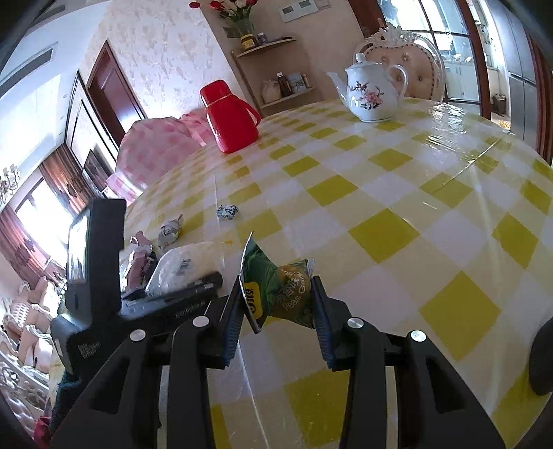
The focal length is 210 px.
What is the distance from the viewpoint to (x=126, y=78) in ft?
3.67

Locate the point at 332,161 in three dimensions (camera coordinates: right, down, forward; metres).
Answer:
(0.092, -0.113, 0.337)

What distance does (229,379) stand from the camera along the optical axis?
0.14 meters

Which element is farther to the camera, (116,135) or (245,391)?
(116,135)

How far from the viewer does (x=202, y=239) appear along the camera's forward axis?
30.9cm

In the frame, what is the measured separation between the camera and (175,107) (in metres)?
1.24

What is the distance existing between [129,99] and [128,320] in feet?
7.61

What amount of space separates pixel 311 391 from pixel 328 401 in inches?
0.61

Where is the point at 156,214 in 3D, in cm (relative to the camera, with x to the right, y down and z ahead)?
(-32.4, -3.9, 49.8)

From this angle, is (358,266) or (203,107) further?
(203,107)

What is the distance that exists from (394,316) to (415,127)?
0.39 metres

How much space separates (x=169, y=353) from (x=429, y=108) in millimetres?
663

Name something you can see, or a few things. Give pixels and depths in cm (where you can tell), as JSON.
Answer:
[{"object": "ornate chair", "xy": [401, 59]}, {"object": "green pea snack packet", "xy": [277, 287], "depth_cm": 10.4}]

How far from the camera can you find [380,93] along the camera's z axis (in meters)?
0.34

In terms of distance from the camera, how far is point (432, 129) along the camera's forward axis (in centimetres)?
30.7

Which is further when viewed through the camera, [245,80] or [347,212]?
[245,80]

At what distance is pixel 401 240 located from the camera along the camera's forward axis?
177mm

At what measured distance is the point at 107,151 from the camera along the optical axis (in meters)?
2.08
